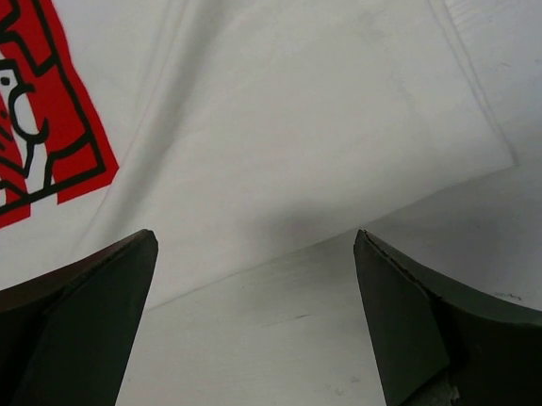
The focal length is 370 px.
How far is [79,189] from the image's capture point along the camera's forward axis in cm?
27.0

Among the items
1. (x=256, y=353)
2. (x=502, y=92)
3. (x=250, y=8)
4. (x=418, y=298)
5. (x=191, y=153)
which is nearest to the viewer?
(x=418, y=298)

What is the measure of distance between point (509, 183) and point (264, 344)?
6.87 inches

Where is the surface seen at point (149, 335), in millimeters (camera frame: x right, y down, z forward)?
(-94, 102, 284)

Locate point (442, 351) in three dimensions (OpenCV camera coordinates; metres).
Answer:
(0.036, 0.031, 0.076)

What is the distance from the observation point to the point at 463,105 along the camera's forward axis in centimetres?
17.4

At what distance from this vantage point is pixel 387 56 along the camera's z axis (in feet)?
0.591

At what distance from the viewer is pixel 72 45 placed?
0.791 feet

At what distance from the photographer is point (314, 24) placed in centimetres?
18.8

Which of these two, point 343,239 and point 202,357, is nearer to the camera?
point 343,239

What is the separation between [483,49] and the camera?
0.166 meters

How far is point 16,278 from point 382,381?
330 mm

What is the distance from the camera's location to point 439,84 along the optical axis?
0.576 ft

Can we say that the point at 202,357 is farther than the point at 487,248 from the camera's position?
Yes

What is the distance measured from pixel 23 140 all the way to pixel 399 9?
0.274 meters

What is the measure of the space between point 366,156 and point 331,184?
2.4cm

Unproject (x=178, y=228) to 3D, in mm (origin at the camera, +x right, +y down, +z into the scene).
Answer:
(-62, 17, 248)

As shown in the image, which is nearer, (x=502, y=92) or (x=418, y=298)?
(x=418, y=298)

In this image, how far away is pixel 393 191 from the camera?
0.195 m

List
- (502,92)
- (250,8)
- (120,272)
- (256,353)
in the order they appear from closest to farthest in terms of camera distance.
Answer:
(120,272)
(502,92)
(250,8)
(256,353)

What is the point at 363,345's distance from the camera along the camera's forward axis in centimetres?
22.4

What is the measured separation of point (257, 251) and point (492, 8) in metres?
0.173

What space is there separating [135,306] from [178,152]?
0.417 feet
